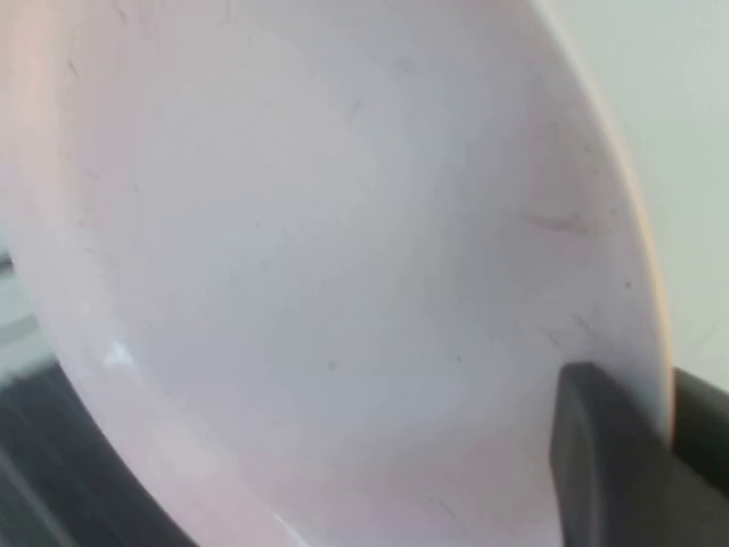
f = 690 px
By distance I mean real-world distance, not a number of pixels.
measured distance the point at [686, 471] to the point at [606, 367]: 32 millimeters.
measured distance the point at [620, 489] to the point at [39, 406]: 476 millimeters.
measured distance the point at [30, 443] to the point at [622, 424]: 450 millimeters.
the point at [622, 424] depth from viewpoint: 91 millimeters.
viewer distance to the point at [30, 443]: 456 millimeters.
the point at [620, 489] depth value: 76 millimeters.
